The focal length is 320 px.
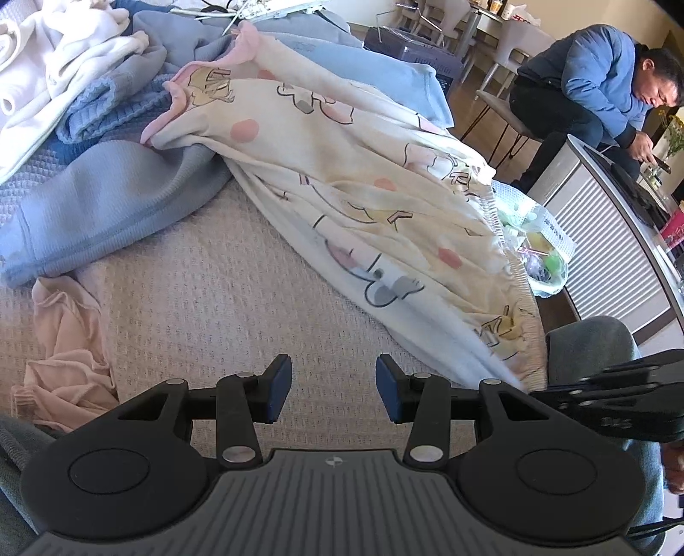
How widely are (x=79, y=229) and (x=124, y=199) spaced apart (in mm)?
41

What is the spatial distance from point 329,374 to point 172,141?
0.691ft

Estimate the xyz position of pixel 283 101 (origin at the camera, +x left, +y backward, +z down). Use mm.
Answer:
(40, -228, -152)

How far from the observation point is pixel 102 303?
17.2 cm

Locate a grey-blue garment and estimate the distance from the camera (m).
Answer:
(98, 200), 0.180 m

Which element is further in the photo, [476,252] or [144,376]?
[476,252]

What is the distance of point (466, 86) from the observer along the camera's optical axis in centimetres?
217.9

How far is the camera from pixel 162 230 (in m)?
0.215

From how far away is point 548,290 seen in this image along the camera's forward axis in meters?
0.494

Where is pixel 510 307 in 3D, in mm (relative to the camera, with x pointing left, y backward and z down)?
(-152, -243, 18)

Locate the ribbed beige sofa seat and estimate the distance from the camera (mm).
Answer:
[205,299], 200 mm

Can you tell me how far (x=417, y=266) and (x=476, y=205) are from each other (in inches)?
4.80

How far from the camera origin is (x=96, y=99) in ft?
0.590

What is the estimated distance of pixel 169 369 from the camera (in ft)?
0.576

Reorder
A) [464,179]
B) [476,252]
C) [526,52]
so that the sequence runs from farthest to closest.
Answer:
1. [526,52]
2. [464,179]
3. [476,252]

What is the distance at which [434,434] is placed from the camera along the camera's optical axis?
0.065m

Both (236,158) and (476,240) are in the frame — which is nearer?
(236,158)

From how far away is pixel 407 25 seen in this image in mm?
2263

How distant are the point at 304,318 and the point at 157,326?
98 mm
